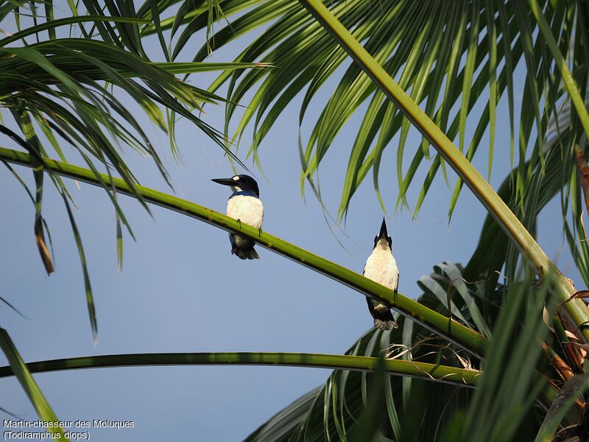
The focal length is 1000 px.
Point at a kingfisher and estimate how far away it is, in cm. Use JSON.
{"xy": [383, 277], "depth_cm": 167.2}
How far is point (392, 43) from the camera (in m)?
1.44
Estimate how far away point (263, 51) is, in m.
1.46
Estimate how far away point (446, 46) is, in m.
1.37
